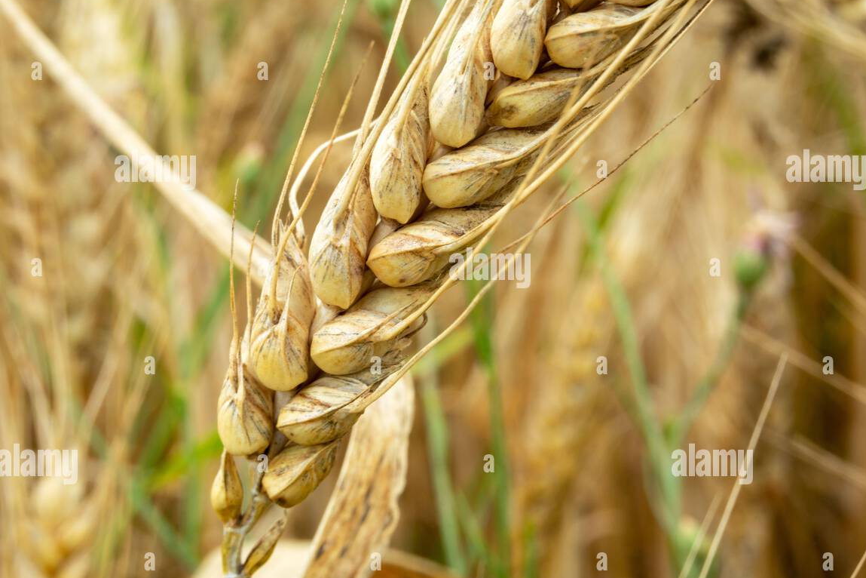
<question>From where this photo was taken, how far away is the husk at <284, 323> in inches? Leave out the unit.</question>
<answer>2.9</answer>
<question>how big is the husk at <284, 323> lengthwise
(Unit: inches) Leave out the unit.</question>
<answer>0.4</answer>
